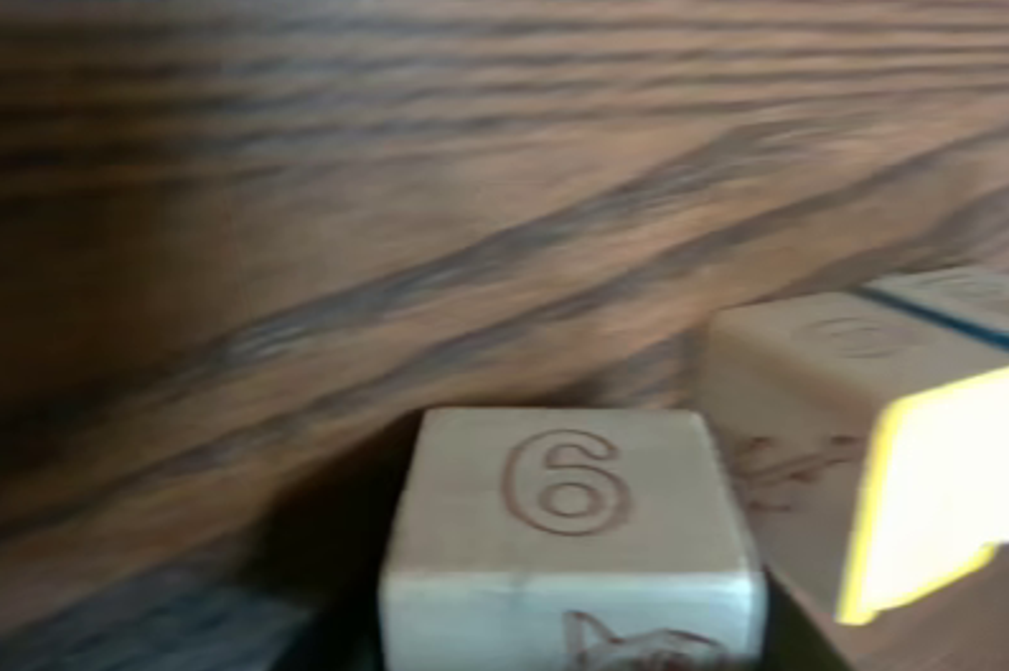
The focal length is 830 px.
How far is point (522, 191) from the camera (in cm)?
9.1
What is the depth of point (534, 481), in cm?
8.1
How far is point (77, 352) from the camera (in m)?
0.072
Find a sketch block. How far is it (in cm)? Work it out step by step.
Position in the image: (573, 590)
Edges: (382, 582), (761, 582)
Size in the image = 761 - 382 = 379 px
True size ≈ 3.2 cm
Depth = focal length · true size / size in the image = 830 · 3.2 / 379 = 7.0 cm
